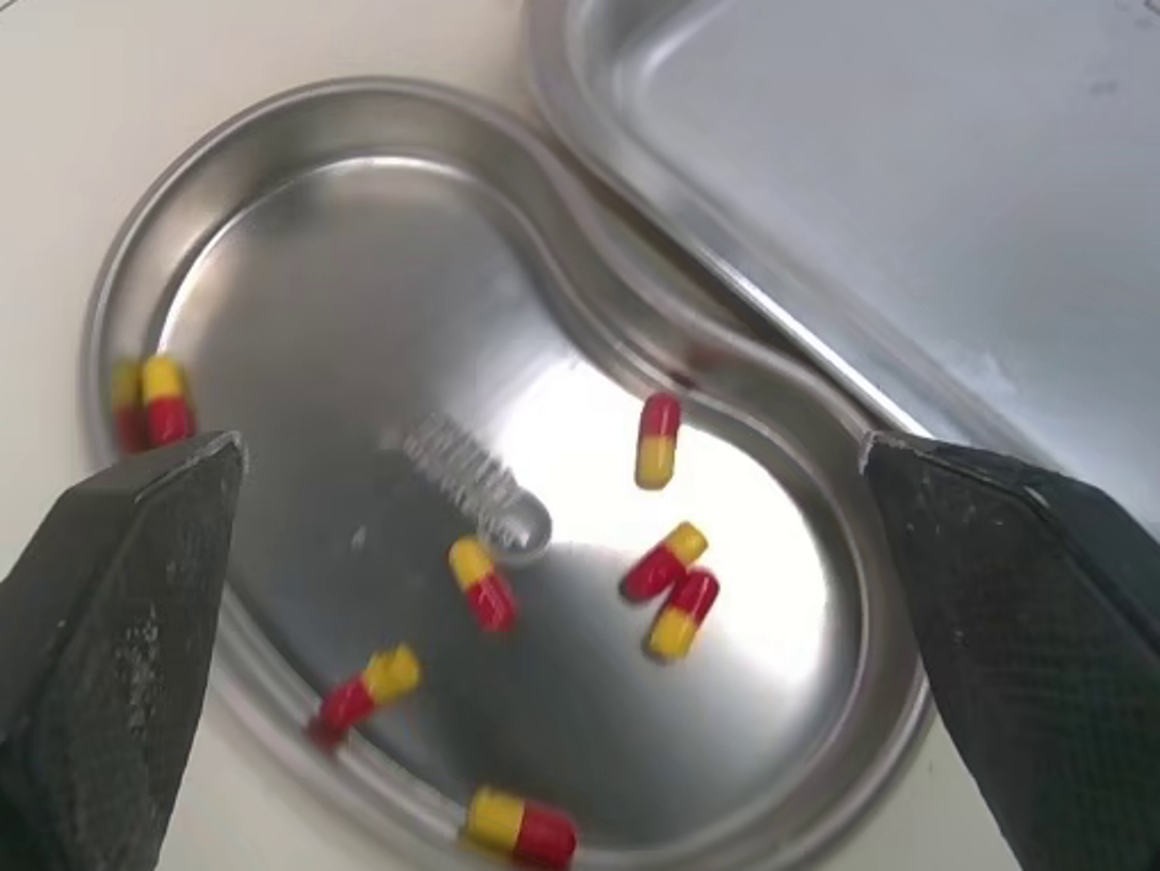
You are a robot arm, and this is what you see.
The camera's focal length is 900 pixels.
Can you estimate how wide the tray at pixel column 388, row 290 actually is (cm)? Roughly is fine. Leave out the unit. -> 12
